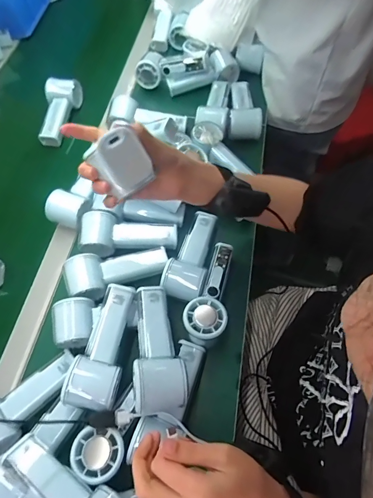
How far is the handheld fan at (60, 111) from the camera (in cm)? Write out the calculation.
Edge pixels: (65, 79), (56, 147)
Actual size ≈ 14.0 cm
Size in the image = √((65 - 56)² + (147 - 79)²) = 69 px
Focal length ≈ 330 px
Depth = focal length × actual size / size in the image = 330 × 14.0 / 69 = 67.0 cm
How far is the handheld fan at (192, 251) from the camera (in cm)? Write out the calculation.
Edge pixels: (205, 213), (176, 298)
Actual size ≈ 13.9 cm
Size in the image = √((205 - 176)² + (298 - 213)²) = 90 px
Depth = focal length × actual size / size in the image = 330 × 13.9 / 90 = 51.0 cm
